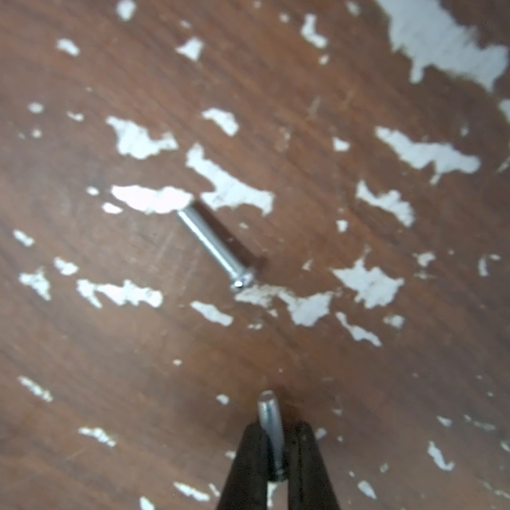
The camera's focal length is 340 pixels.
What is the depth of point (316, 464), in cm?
8.0
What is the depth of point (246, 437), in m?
0.091
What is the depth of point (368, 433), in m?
0.097
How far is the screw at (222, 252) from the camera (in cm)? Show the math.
Real size ≈ 2.2 cm
Endpoints: (189, 205), (247, 286)
Apparent size = √((247 - 189)² + (286 - 205)²) = 100 px
Distance from the camera = focal length · real size / apparent size = 340 · 2.2 / 100 = 7.5 cm
